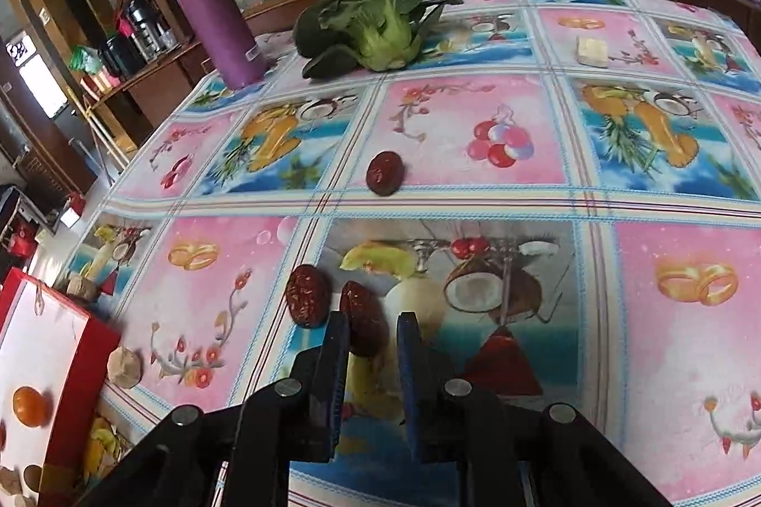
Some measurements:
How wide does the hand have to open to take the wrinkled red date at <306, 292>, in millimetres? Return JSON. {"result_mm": 20}
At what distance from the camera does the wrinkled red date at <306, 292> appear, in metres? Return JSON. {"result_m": 0.148}
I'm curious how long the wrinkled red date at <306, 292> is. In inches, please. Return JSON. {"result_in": 1.1}
